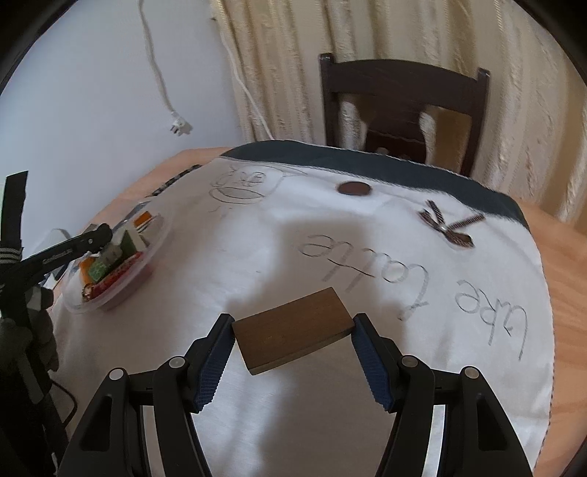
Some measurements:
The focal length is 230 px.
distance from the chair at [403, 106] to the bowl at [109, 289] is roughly 589 mm
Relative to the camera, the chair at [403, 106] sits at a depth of 364 mm.
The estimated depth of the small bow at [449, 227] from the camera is 217 mm.
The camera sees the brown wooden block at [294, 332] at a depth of 108 mm.
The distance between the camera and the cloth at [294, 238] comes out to 239 mm.
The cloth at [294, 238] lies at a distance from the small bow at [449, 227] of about 183 mm.
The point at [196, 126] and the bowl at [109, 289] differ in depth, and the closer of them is the bowl at [109, 289].
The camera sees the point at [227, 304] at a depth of 192 mm.
